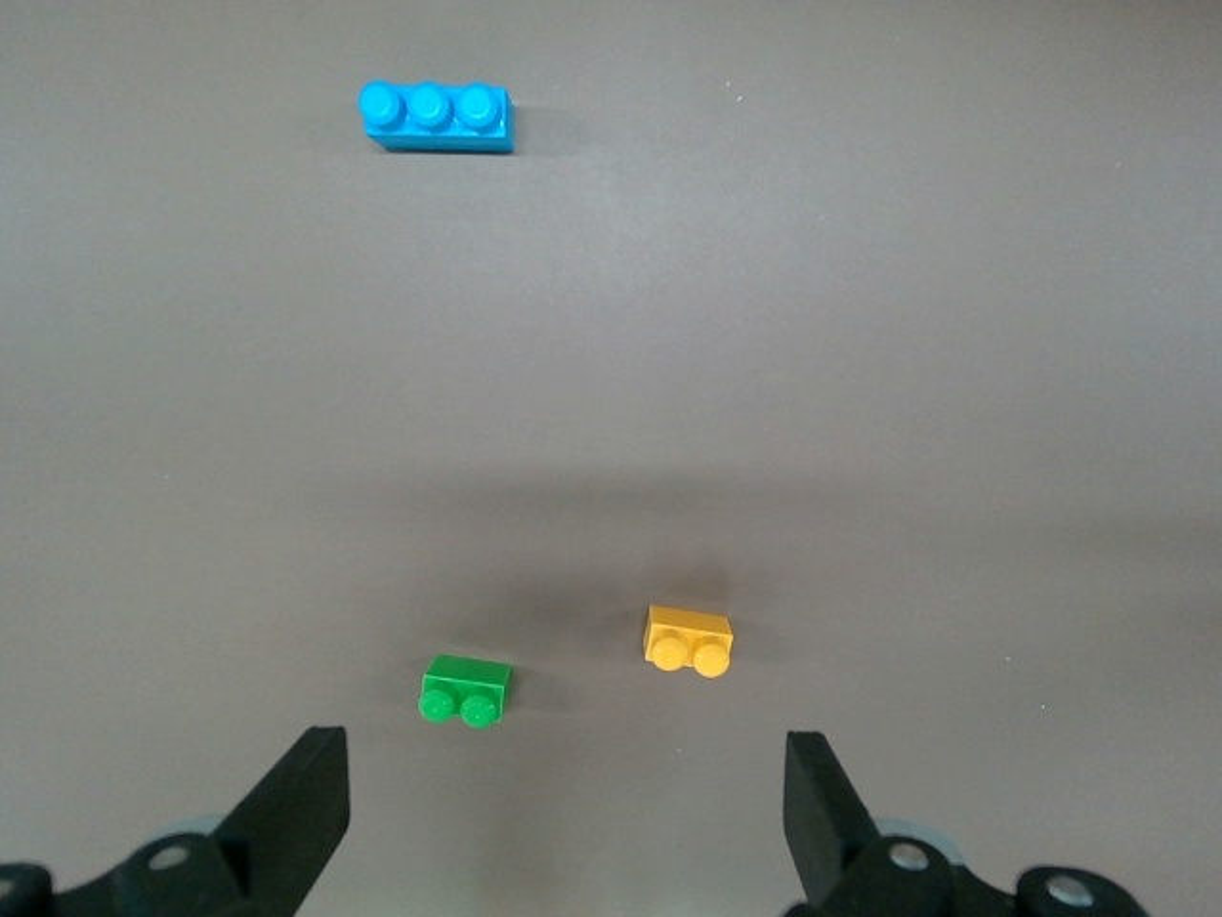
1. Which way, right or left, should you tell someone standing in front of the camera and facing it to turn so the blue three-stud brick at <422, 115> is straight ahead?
Right.
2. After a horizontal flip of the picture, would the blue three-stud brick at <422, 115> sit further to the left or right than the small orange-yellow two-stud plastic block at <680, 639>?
Right.
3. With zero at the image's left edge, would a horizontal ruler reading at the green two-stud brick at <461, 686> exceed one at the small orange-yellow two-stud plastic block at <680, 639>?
No.
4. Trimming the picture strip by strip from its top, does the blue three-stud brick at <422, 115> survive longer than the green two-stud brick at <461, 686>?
No.
